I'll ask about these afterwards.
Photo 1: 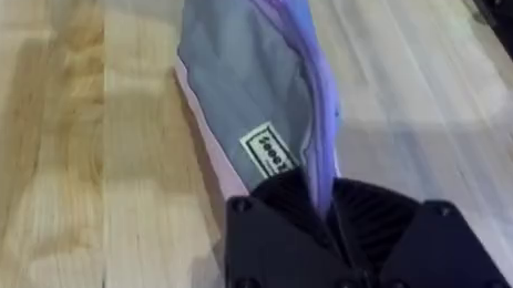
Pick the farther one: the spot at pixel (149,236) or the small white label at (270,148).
The spot at pixel (149,236)
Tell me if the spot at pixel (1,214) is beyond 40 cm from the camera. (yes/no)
No
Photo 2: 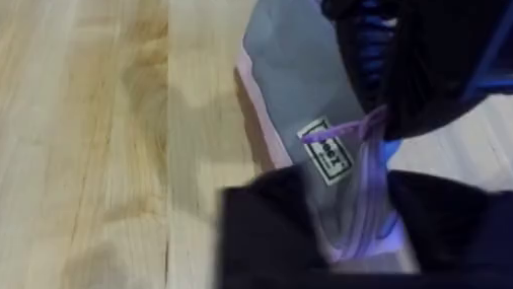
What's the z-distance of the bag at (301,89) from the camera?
23.7 cm
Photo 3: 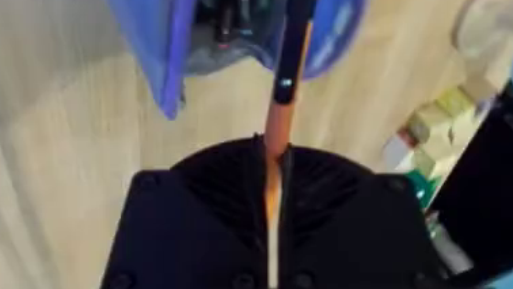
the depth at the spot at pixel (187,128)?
38.7 cm
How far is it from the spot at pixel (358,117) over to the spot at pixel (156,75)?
30.9 cm
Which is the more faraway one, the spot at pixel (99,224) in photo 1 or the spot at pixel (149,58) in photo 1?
The spot at pixel (149,58) in photo 1
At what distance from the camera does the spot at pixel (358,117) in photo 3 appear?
49.2 cm
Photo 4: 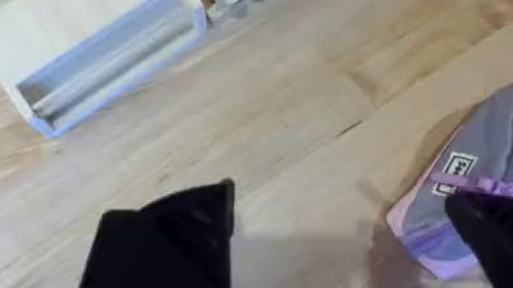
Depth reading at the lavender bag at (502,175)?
34.3 cm
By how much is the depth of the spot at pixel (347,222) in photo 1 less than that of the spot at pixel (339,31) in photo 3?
6.3 cm
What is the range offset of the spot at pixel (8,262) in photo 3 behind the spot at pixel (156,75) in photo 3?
19.1 cm
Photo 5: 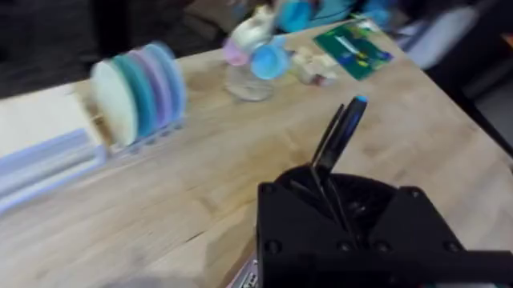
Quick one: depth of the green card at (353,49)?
71.6 cm
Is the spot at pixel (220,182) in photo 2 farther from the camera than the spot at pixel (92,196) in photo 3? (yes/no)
No
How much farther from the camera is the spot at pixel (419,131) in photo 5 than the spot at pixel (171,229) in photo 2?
37.2 cm
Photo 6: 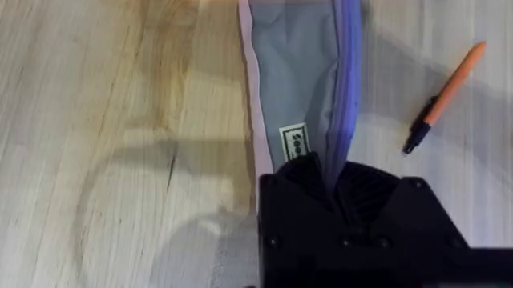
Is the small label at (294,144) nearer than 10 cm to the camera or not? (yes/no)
No
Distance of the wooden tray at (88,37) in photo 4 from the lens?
41.8 cm
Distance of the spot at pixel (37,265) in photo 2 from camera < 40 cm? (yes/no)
Yes
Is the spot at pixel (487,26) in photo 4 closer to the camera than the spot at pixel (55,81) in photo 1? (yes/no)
No
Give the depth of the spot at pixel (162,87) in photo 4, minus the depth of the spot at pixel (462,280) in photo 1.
32.9 cm
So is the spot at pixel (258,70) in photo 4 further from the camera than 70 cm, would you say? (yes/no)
No
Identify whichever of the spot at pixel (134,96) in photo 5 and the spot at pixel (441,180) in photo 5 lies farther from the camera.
The spot at pixel (441,180) in photo 5
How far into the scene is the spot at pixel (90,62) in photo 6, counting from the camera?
26.2 cm
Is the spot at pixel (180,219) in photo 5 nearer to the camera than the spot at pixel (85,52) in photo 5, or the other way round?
The spot at pixel (180,219) in photo 5
